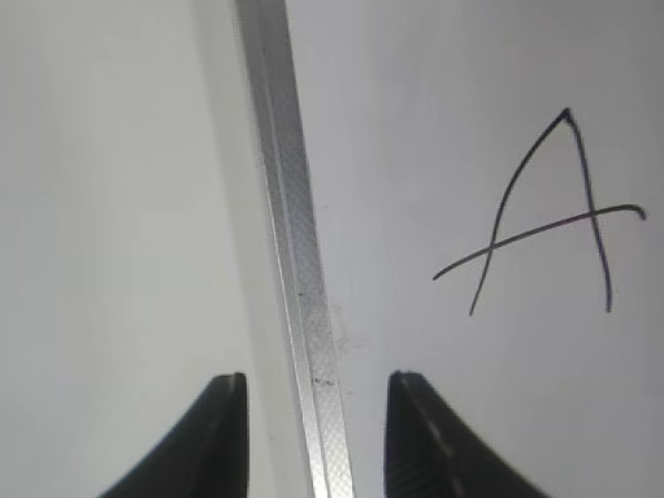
Which is more close to camera, point (x=621, y=460) or point (x=237, y=151)?
point (x=237, y=151)
What's the range from the camera to point (x=658, y=74), in inches? Digits only.
9.8
Estimate the true distance between point (x=621, y=460) and point (x=634, y=425). Give it in inches. Digits only.
0.7
What distance separates point (x=94, y=494) from the camera, in inches? Digits only.
10.3
Is distance camera to point (x=634, y=425) smaller than 7.8 inches? Reply YES or NO.
NO
In the actual world, point (x=504, y=425) is how far from point (x=330, y=450), in inches? Digits only.
2.9
